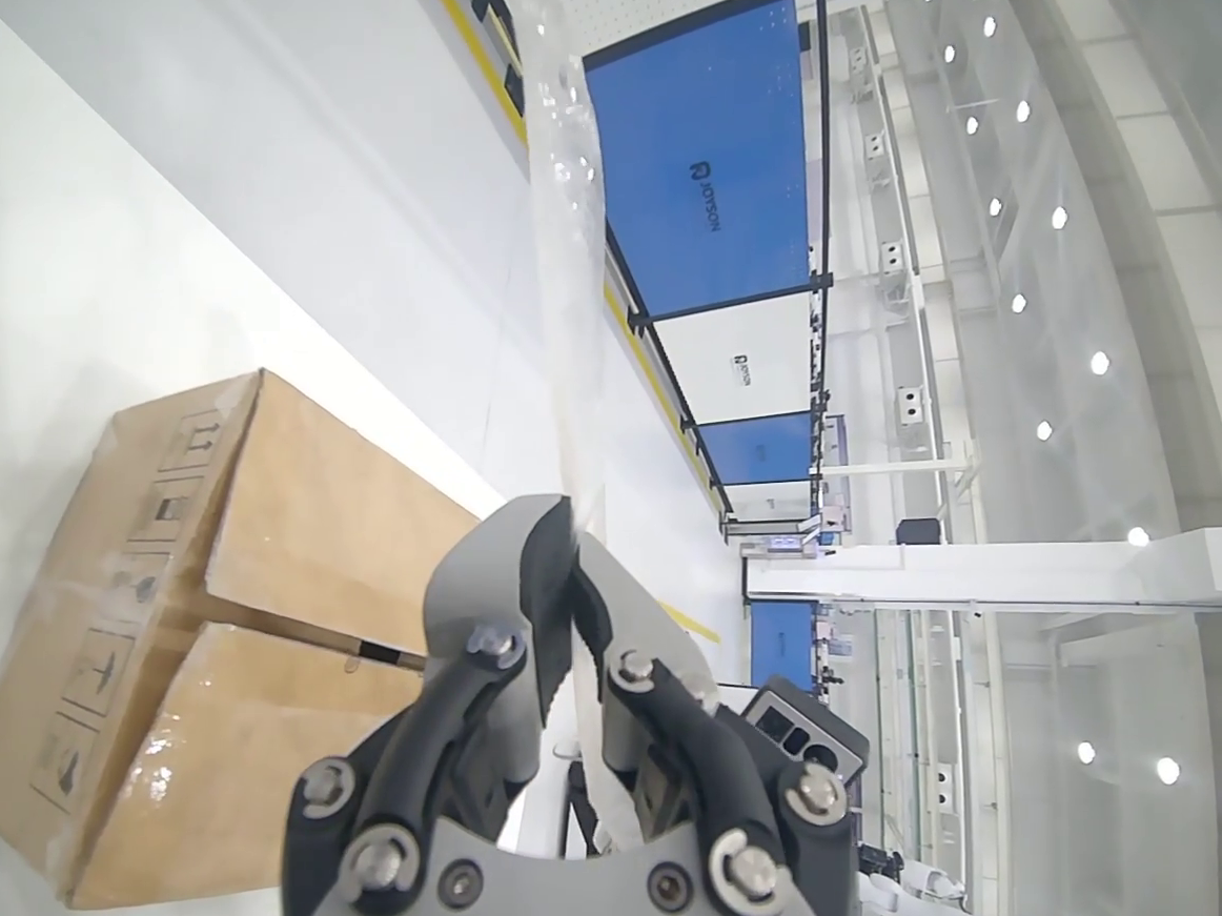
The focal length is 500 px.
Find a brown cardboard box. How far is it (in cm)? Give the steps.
Position in the image: (233, 504)
Edge pixels: (91, 906), (332, 417)
Apparent size = sqrt((332 - 91)^2 + (906 - 417)^2) = 545 px
Real size: about 23.6 cm
Distance from the camera = focal length * real size / apparent size = 500 * 23.6 / 545 = 21.7 cm
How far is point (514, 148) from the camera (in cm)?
192.6
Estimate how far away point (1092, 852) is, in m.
4.33
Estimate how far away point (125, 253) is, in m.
0.32
